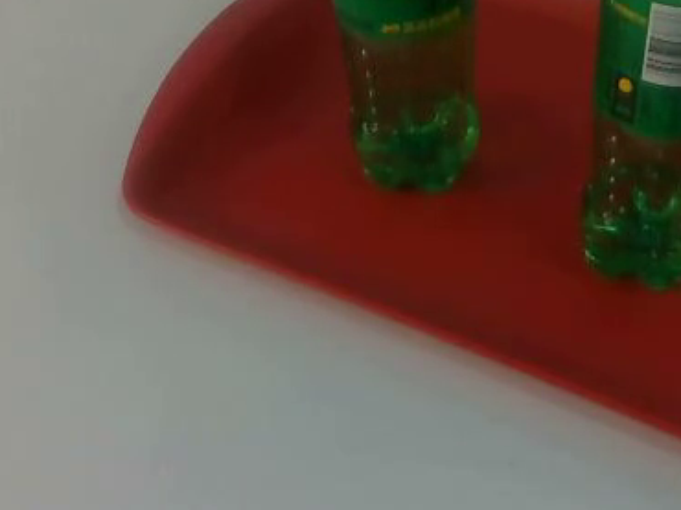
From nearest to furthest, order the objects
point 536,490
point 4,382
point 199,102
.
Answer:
point 536,490 < point 4,382 < point 199,102

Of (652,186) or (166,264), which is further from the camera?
(166,264)

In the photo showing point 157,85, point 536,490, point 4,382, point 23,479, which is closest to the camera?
point 536,490

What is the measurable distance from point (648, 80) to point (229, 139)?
9.74 inches

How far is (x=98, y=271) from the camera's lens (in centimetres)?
54.4

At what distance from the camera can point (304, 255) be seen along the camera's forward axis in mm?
536

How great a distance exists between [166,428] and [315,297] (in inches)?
3.58

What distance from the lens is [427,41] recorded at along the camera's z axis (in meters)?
0.489

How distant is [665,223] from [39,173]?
31.6 cm

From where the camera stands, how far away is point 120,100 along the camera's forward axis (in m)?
0.631

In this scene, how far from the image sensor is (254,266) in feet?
1.744

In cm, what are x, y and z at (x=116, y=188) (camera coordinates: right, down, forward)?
(-11.2, -3.3, 58.2)

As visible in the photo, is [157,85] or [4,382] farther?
[157,85]

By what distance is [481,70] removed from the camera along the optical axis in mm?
617

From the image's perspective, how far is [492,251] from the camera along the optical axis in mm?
526

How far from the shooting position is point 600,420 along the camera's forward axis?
0.458 metres

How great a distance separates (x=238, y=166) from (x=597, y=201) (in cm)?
19.0

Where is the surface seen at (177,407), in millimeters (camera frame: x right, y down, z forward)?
(-69, 65, 485)

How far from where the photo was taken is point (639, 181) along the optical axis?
0.462 meters

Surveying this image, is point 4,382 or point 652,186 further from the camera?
point 4,382

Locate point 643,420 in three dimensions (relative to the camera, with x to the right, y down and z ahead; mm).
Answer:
(122, 67, 446)

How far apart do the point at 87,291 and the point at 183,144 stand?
0.094 metres

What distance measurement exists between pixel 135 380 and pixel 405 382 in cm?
11.8
